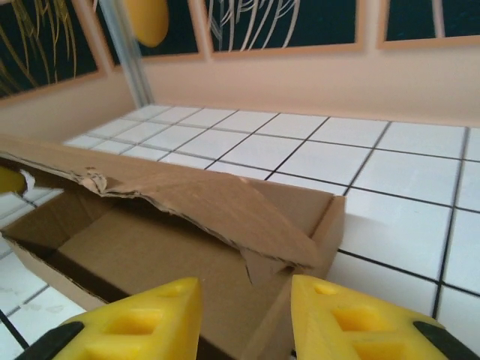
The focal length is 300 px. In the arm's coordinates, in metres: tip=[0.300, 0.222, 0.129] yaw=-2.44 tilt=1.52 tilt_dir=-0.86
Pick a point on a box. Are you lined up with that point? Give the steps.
Box: pixel (133, 225)
Spot straight below the gripper: below the image
Offset right in the image ≈ -0.138 m
Offset up in the image ≈ 0.196 m
Image right, in the arm's axes = (cos(yaw), sin(yaw)) = (cos(-2.44), sin(-2.44)) = (-0.764, -0.645)
Image up, in the arm's axes = (-sin(yaw), cos(yaw)) = (0.645, -0.764)
Move = offset right * image right + offset up * image up = -0.138 * (-0.764, -0.645) + 0.196 * (0.645, -0.764) = (0.232, -0.061) m
Goal = tip + move = (0.300, 0.222) + (0.232, -0.061) = (0.532, 0.161) m
Distance to move = sqrt(0.232^2 + (-0.061)^2) = 0.240 m
Lined up (within 0.02 m)? 0.240 >= 0.02, so no
